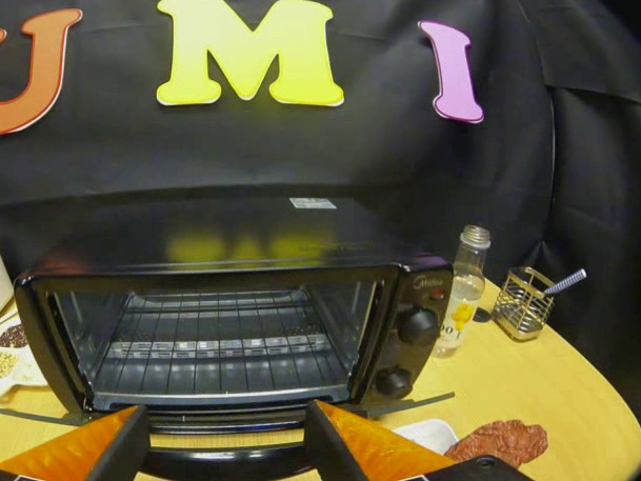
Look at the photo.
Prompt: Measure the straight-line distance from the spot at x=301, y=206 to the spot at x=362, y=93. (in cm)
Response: 35.1cm

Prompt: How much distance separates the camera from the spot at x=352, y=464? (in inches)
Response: 3.4in

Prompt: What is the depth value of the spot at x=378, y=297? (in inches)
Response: 9.4in

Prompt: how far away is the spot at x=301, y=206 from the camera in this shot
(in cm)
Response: 36.5cm

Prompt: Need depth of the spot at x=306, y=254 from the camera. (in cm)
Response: 22.7cm

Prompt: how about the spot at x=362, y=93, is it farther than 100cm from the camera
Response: nope

